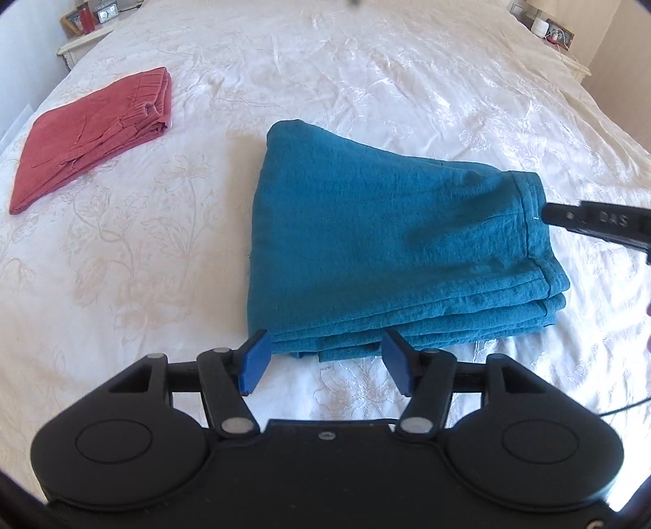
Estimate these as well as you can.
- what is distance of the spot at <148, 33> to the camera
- Roughly 21.4 inches
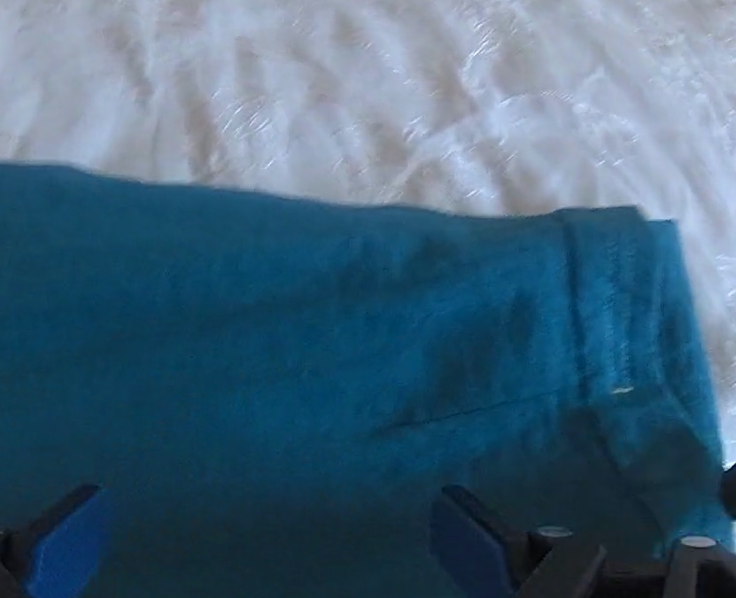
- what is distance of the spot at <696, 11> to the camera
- Roughly 17.3 inches
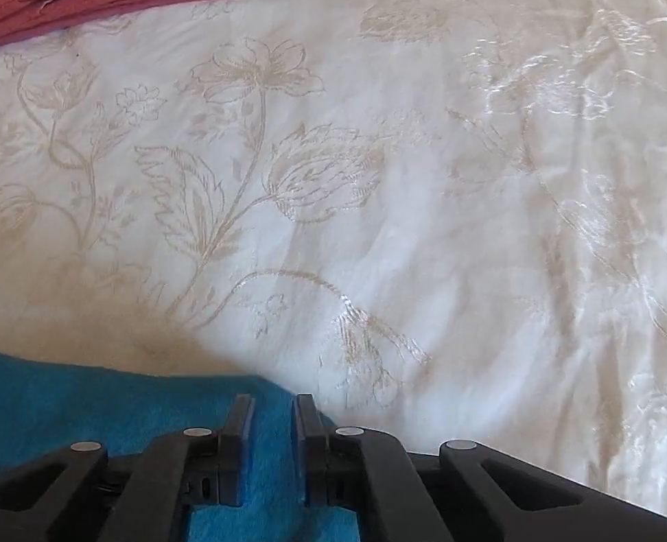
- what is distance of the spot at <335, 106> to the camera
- Roughly 10.4 inches
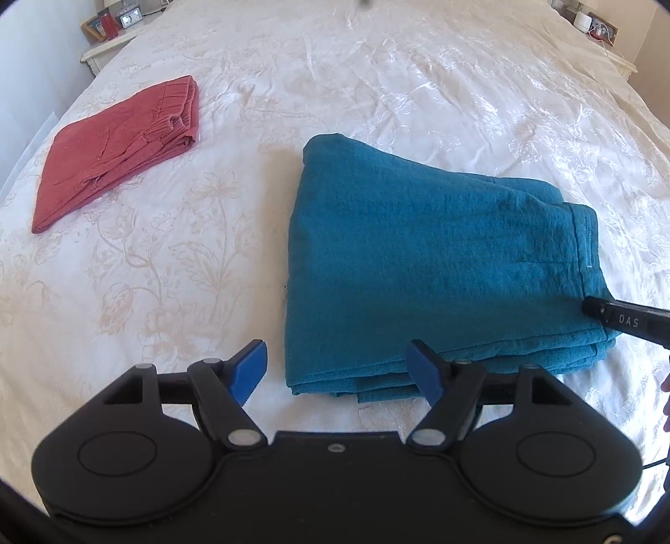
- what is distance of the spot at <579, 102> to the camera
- Roughly 17.6 inches
